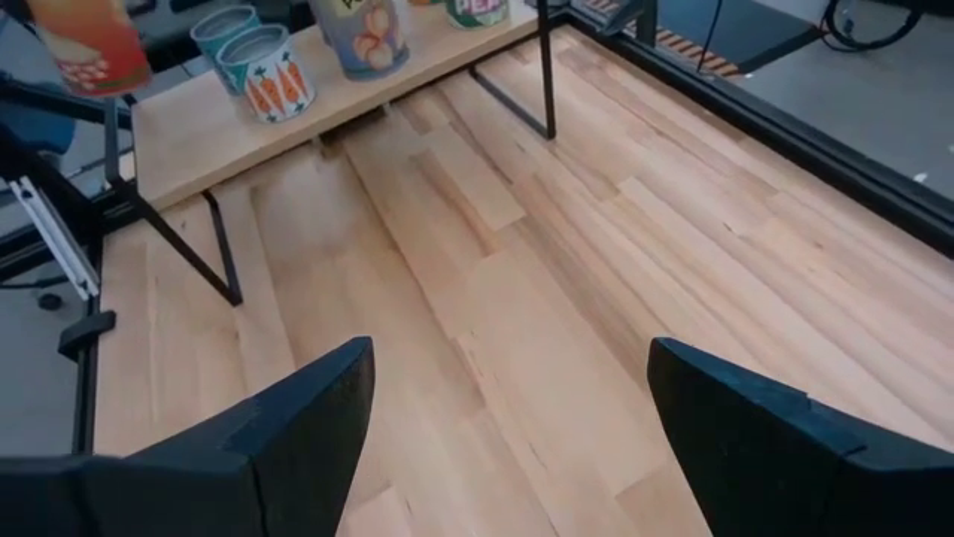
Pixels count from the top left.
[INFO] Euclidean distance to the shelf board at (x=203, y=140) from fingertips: 44 centimetres.
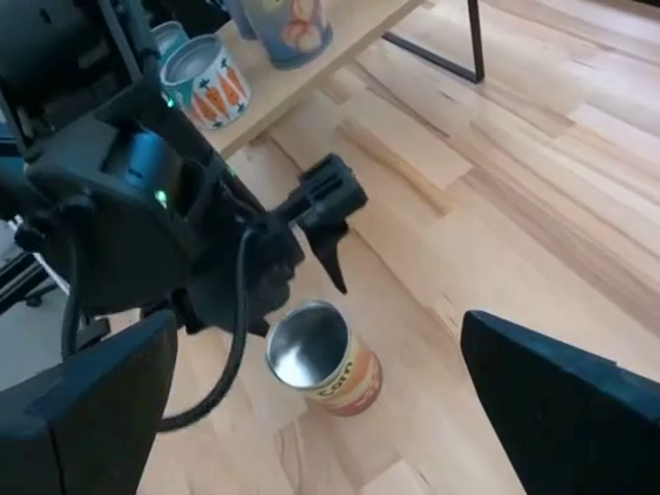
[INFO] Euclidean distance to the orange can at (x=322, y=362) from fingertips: 22 centimetres.
